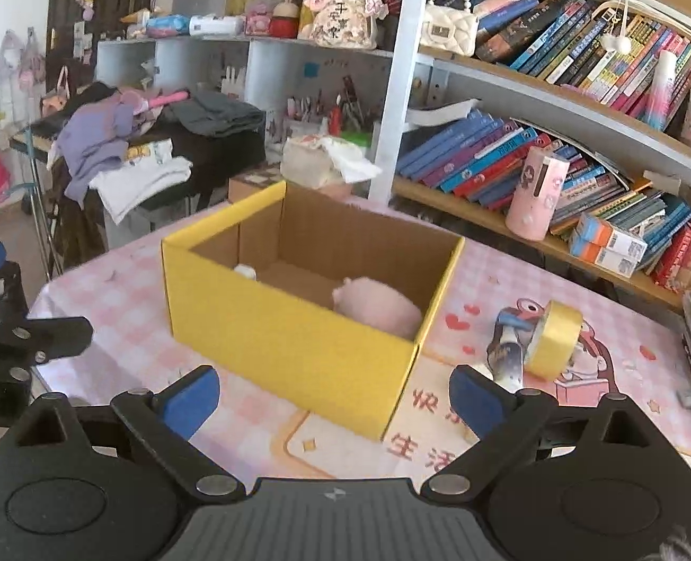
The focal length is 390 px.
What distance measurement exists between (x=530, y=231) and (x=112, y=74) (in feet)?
4.804

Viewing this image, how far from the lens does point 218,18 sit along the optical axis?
88.4cm

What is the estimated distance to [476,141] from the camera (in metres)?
0.738

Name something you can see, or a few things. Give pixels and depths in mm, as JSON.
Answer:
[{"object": "soft pink plush toy", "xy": [377, 306], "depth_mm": 380}, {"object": "tape roll", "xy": [555, 339], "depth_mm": 385}]

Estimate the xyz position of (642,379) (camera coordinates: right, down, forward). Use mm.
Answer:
(441, 147, 450)

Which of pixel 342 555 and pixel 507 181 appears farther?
pixel 507 181

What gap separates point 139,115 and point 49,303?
0.647 metres

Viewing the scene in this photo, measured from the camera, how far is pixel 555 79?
24.01 inches

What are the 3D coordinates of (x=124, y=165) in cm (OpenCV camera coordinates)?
(-45.3, -23.7, 69.6)

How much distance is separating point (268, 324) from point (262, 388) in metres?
0.084

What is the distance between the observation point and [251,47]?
844mm

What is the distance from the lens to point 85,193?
2.191ft

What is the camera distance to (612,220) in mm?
660

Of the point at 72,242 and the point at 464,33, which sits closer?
the point at 464,33

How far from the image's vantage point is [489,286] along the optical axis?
23.42 inches

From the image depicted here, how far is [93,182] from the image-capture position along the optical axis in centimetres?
65.1

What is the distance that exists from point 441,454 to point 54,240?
1276mm

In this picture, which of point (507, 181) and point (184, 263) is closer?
point (184, 263)
